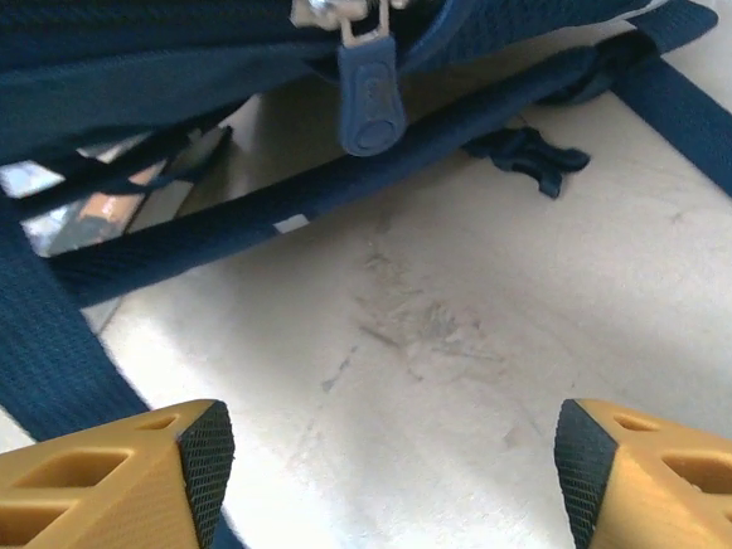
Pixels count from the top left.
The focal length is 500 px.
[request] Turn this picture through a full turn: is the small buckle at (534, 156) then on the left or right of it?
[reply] right
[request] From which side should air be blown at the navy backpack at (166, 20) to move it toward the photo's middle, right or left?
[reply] left
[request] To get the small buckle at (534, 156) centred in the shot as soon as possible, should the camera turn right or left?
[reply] right
